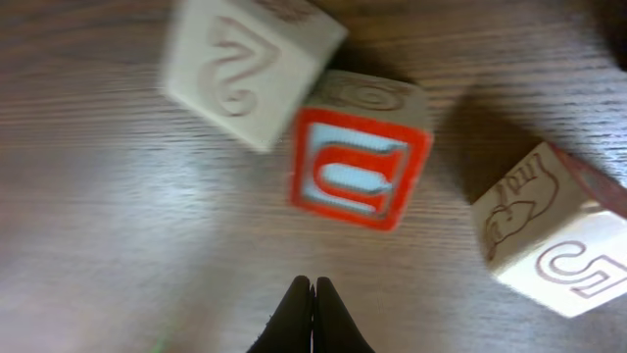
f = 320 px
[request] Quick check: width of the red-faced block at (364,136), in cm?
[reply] 3.0 cm, roughly.
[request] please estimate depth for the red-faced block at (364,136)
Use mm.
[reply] It's roughly 72 mm from the lens.
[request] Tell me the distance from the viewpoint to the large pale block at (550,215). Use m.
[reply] The camera is 0.075 m from the large pale block at (550,215).
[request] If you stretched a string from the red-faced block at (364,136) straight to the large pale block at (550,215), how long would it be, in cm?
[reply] I get 4.9 cm.
